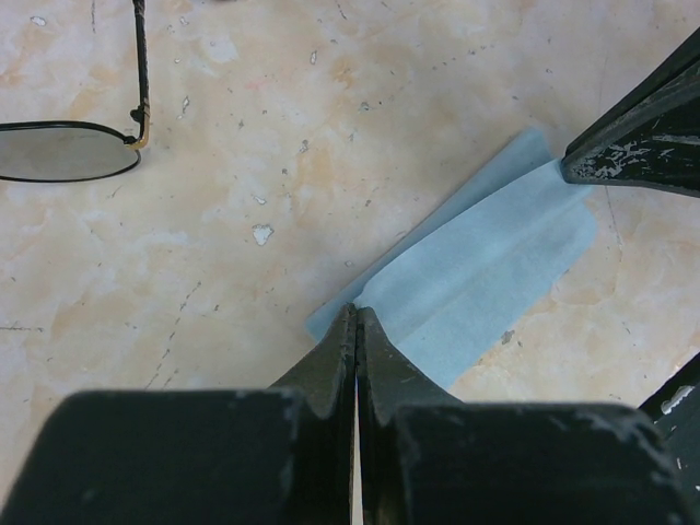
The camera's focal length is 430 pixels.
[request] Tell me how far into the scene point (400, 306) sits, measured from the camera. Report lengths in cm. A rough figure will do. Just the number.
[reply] 16
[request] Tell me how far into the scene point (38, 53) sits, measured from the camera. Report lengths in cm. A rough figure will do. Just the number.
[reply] 18
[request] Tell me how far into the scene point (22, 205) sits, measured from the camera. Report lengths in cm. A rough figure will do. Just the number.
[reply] 17
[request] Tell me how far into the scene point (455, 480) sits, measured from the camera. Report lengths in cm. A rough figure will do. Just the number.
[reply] 3
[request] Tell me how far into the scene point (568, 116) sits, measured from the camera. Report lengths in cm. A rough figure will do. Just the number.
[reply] 21
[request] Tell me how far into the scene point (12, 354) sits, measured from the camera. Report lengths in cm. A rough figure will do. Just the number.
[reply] 16
